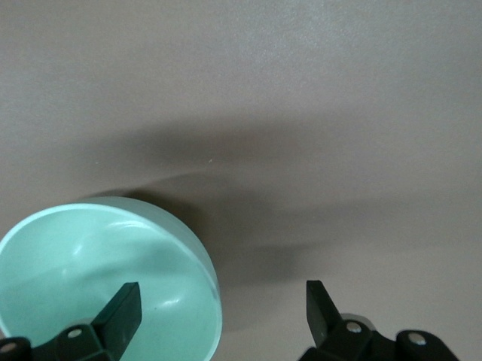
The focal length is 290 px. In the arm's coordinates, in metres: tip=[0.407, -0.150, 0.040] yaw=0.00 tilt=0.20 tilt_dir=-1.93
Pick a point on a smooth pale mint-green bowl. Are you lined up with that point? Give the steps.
Smooth pale mint-green bowl: at (68, 257)
Spot straight below the gripper: (223, 287)
Error right in the image ~ -0.115 m
Error up in the image ~ -0.005 m, ignoring height (the point only appears above the landing spot because of the viewpoint)
Image right, in the arm's axes = (cos(yaw), sin(yaw)) = (cos(0.00), sin(0.00)) = (1.000, 0.000)
Image up, in the arm's axes = (-sin(yaw), cos(yaw)) = (0.000, 1.000)
Move = error right * image right + error up * image up = -0.115 * (1.000, 0.000) + (-0.005) * (0.000, 1.000) = (-0.115, -0.005) m
Target = tip + move = (0.407, -0.150) + (-0.115, -0.005) = (0.292, -0.155) m
Distance to move = sqrt((-0.115)**2 + (-0.005)**2) = 0.115 m
Lined up (within 0.02 m)? 0.115 >= 0.02, so no
